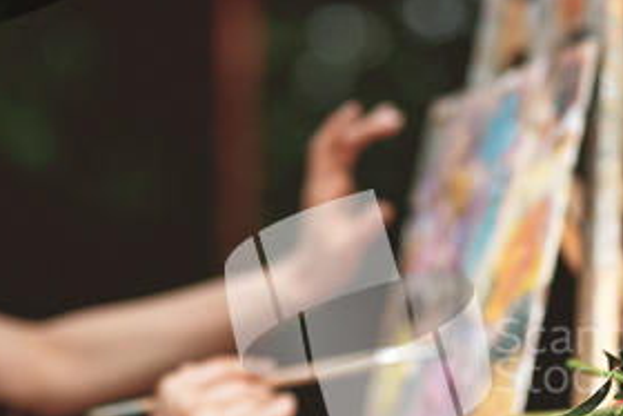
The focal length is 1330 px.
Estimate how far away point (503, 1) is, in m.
1.258
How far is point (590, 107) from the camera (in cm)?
110.2
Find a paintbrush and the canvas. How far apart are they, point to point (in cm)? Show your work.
Paintbrush: at (292, 374), depth: about 110.7 cm
Canvas: at (510, 281), depth: about 106.4 cm
Offset in the image plane: about 19.7 cm
Depth offset = 110.7 - 106.4 = 4.3 cm
Total distance = sqrt(offset in the image plane^2 + depth offset^2) = sqrt(19.7^2 + 4.3^2) = 20.2 cm
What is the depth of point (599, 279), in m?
1.012
